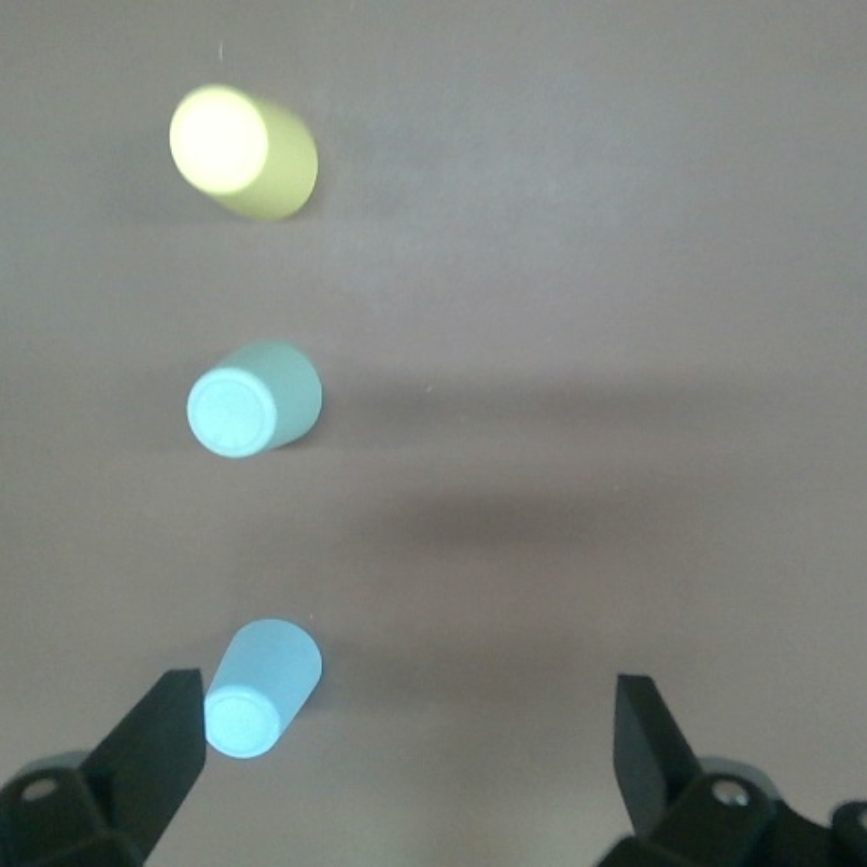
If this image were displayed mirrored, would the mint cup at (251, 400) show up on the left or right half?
right
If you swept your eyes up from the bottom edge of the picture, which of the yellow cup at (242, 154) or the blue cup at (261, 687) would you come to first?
the blue cup
